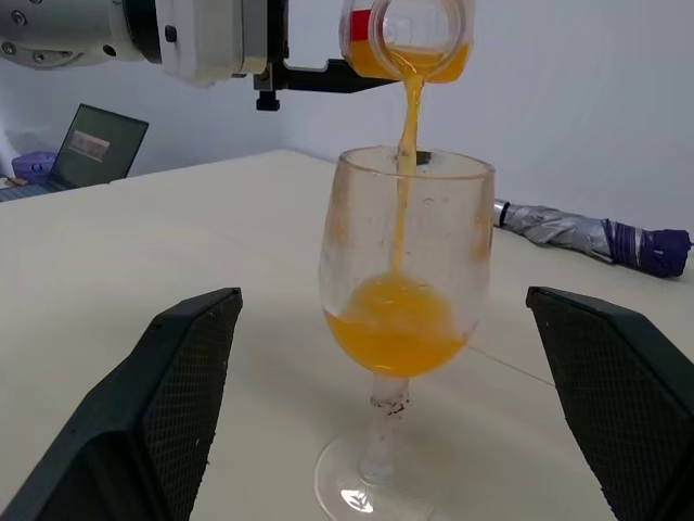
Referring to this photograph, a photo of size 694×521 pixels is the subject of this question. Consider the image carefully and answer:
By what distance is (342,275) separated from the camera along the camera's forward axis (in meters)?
0.17

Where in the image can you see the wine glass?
[403, 272]

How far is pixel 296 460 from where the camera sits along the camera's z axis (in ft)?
0.78

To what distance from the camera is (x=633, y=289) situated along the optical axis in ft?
1.48

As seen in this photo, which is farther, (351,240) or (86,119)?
(86,119)

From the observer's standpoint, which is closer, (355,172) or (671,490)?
(671,490)

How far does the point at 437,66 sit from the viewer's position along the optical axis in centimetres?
16.7

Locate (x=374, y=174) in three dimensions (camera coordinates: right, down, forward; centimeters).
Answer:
(1.2, -3.0, 14.8)

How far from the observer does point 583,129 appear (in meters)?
0.56

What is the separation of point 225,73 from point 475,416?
246mm

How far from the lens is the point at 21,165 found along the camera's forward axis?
100.2 centimetres

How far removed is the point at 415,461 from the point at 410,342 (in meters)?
0.12

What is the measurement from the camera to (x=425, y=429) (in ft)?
0.86

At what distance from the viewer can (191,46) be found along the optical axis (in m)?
0.18

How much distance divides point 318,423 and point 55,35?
254 millimetres

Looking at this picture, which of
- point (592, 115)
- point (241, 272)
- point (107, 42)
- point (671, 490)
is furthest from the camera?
point (592, 115)

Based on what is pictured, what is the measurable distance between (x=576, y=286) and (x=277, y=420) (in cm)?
35.0

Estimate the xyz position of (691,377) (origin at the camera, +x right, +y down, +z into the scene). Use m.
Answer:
(0.052, 0.017, 0.063)
